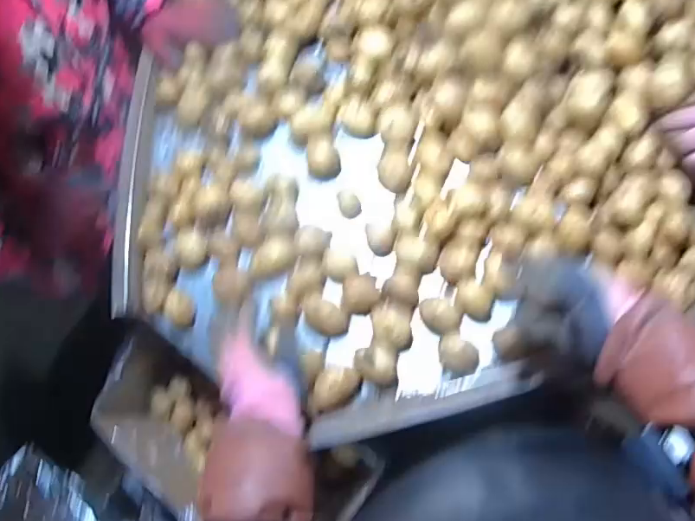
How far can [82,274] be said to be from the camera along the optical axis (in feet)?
2.642

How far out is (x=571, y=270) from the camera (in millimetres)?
440

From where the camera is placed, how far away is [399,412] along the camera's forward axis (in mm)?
578

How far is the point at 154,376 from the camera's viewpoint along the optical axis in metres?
0.894

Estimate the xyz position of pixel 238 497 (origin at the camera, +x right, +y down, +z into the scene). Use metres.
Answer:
(-0.107, 0.201, 0.430)

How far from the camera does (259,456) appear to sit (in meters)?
0.455

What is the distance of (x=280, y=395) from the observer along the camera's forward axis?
0.500m

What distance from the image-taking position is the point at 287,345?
549 mm

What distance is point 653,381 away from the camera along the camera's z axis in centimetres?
35.9

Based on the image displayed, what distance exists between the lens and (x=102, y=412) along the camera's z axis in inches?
30.76
